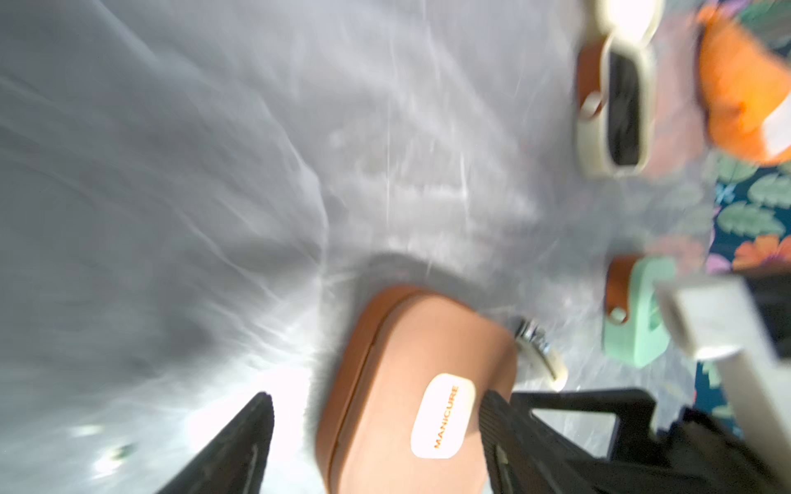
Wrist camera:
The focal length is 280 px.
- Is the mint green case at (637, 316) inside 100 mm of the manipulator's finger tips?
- no
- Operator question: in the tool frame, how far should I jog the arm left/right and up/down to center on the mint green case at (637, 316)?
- right 256 mm, then down 92 mm
